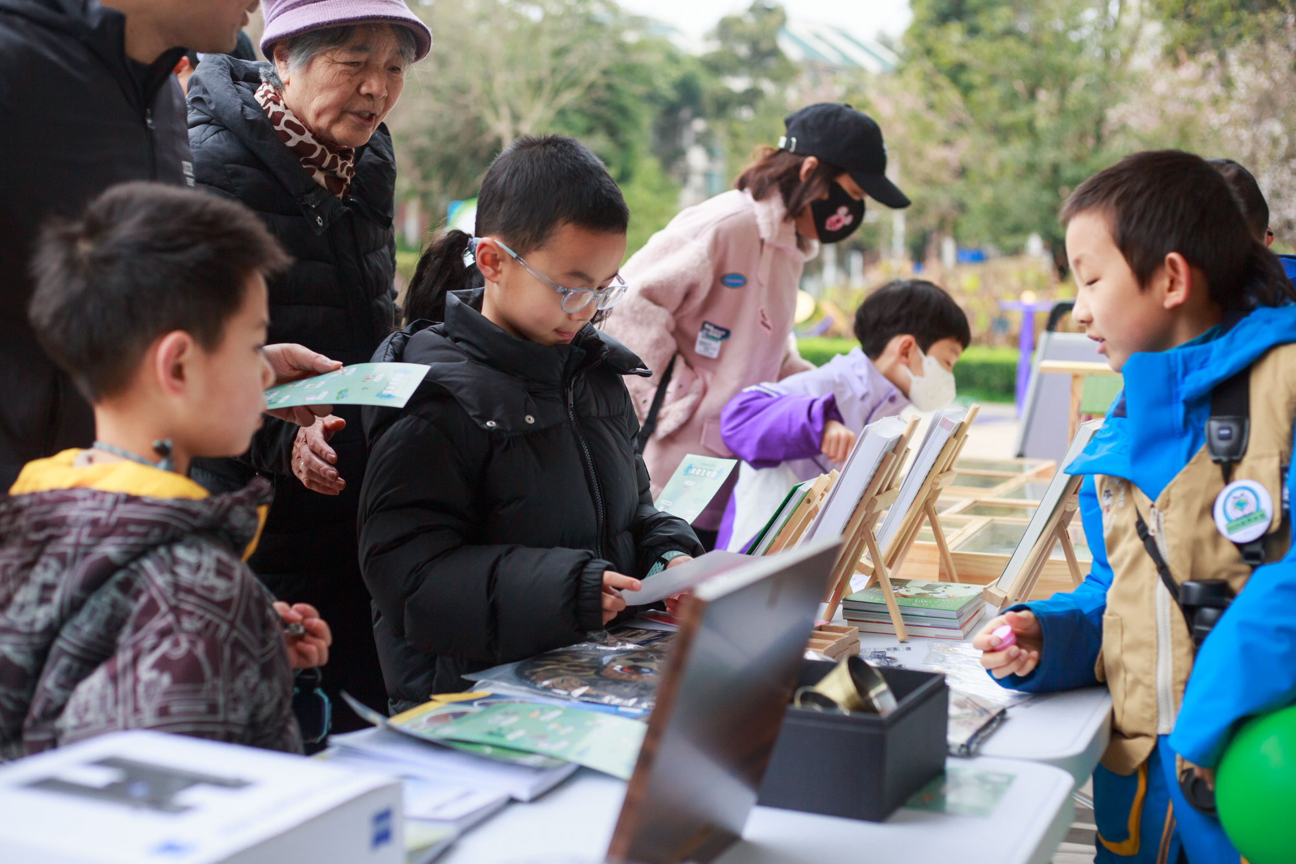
From where the picture was taken, the black storage box is about 158 centimetres away.
The camera is separated from the black baseball cap by 316 centimetres.
Seen from the camera, the wooden easel stand at (1042, 555) lies at a depth of 233 centimetres.
The straight-line distance between the paper with blue graphic at (351, 387) and the wooden easel stand at (1042, 555) is 103 centimetres.
The blue-framed eyeglasses is at a depth of 206 centimetres.
Measured from the camera, the paper with blue graphic at (351, 387) is 177 centimetres away.
The boy wearing glasses is at a depth of 201 centimetres.
Relative to the camera, the surface at (139, 700) sits at a depth of 142 centimetres.
